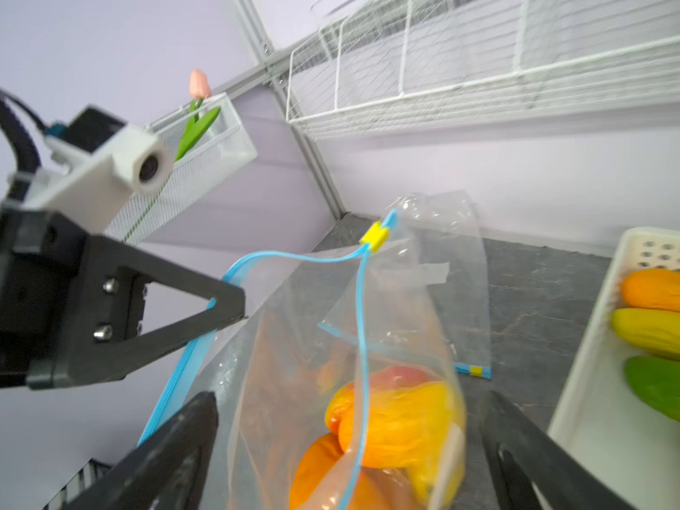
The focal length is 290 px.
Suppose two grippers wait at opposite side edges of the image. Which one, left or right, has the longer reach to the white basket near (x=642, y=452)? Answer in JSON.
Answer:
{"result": "left"}
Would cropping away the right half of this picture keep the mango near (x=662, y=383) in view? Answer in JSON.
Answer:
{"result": "no"}
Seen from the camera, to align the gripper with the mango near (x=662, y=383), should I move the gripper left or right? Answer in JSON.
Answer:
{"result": "right"}
